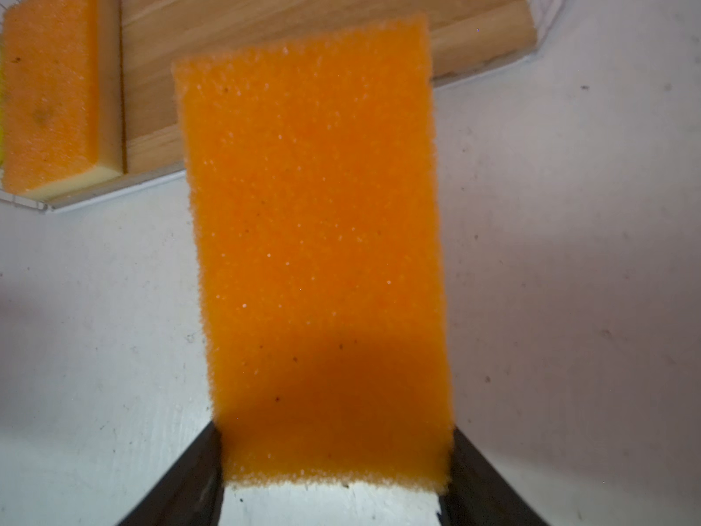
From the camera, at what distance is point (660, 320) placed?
133 millimetres

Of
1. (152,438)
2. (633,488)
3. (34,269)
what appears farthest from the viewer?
(34,269)

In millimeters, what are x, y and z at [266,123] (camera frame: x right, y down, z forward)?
(-23, -35, 77)

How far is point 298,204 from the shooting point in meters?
0.077

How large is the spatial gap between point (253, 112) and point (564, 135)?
0.143 meters

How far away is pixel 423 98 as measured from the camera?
75 millimetres

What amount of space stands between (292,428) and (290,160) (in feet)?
0.220

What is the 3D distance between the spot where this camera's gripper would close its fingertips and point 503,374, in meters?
0.089

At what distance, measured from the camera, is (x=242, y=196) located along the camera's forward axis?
79 mm

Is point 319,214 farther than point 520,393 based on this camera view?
No

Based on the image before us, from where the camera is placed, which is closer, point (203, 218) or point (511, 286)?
point (203, 218)

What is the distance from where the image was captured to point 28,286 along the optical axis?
7.22 inches

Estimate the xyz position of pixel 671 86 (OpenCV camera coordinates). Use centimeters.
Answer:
(13.9, -7.2, 14.1)

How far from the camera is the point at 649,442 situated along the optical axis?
0.423ft

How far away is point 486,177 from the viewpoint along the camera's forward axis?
14.8 centimetres

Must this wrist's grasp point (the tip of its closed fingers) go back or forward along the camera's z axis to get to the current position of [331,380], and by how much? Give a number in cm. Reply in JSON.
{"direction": "back", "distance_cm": 1.7}

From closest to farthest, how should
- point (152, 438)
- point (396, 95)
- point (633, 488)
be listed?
point (396, 95) → point (633, 488) → point (152, 438)

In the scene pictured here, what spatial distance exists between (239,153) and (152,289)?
134 millimetres

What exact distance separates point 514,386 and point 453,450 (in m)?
0.075

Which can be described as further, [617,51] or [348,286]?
[617,51]

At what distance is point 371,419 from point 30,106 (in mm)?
241

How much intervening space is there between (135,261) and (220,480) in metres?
0.146

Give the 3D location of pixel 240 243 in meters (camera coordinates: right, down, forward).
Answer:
(-0.031, -0.005, 0.080)

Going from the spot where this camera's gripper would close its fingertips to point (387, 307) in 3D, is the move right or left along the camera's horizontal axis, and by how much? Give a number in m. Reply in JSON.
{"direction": "right", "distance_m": 0.019}

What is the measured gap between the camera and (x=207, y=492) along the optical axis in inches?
2.91

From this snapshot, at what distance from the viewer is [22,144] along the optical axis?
153mm

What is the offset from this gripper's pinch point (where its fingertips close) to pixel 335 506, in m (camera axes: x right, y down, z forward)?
(0.002, 0.060, 0.048)
